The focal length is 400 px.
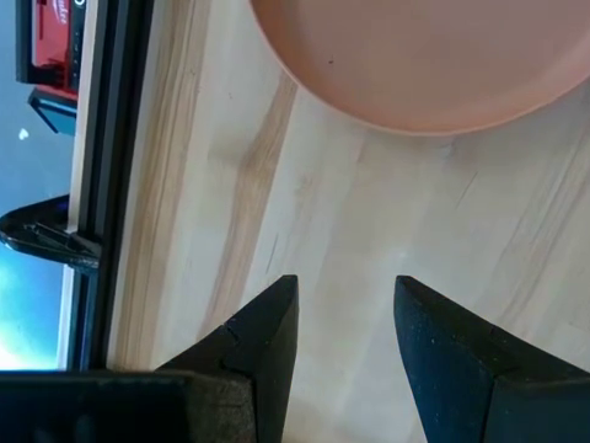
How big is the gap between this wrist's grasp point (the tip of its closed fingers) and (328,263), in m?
0.133

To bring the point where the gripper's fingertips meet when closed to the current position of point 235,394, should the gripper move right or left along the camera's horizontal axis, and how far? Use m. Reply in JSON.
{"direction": "left", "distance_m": 0.023}

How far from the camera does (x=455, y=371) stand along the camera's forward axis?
69mm

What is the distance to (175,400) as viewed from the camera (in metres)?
0.036

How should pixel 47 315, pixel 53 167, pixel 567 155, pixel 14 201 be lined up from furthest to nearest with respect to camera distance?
pixel 47 315 > pixel 14 201 > pixel 53 167 > pixel 567 155

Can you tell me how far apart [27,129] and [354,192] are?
155.1 centimetres

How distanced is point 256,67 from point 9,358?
2122 millimetres

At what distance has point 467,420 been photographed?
0.065 metres

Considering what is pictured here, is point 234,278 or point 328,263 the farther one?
point 234,278

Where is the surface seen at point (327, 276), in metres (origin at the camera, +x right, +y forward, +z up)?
(0.020, 0.244, -0.034)

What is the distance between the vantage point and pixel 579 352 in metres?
0.210

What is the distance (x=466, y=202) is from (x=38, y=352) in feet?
6.580

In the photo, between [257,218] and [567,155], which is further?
[257,218]

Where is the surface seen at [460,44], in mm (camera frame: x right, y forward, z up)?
(81, 190, 86)

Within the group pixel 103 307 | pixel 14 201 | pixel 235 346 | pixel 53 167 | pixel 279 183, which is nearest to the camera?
pixel 235 346

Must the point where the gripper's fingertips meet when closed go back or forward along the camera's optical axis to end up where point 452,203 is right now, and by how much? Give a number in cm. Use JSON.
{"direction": "forward", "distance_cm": 10.2}

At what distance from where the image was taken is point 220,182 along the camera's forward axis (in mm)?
249

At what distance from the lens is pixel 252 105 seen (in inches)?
9.06

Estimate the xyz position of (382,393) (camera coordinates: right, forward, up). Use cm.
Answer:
(5.7, 25.4, -11.1)

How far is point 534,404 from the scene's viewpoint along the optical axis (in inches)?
1.89

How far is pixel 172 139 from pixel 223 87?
0.155ft

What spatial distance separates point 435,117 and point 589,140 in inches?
2.88

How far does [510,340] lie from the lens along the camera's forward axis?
0.067 m

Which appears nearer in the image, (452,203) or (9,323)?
(452,203)

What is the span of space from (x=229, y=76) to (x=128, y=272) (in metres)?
0.157

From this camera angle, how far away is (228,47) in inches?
8.89

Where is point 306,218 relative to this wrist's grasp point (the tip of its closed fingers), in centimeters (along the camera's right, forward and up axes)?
(-0.8, 13.0, 2.2)
